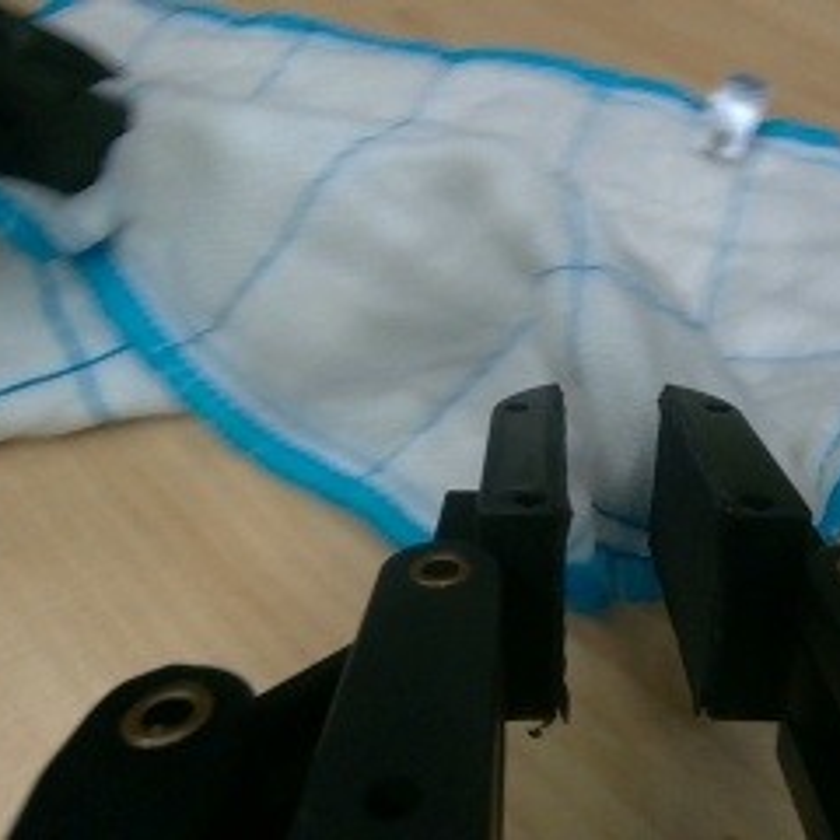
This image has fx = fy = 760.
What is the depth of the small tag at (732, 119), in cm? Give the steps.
Actual span ≈ 1.6 cm
Endpoints: (708, 119), (764, 119)
Span in pixels = 764 − 708 = 56 px
Distance from the camera = focal length × actual span / span in pixels = 760 × 1.6 / 56 = 21.7 cm
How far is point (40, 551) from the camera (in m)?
0.143
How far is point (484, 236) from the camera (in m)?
0.134
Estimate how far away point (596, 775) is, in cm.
12.2
